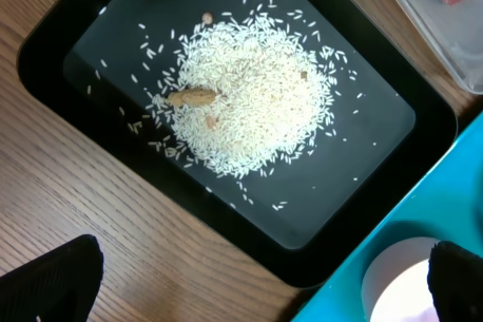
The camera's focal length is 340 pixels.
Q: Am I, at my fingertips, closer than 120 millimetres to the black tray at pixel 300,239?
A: no
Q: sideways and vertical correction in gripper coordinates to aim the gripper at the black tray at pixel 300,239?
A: right by 30 millimetres, then down by 146 millimetres
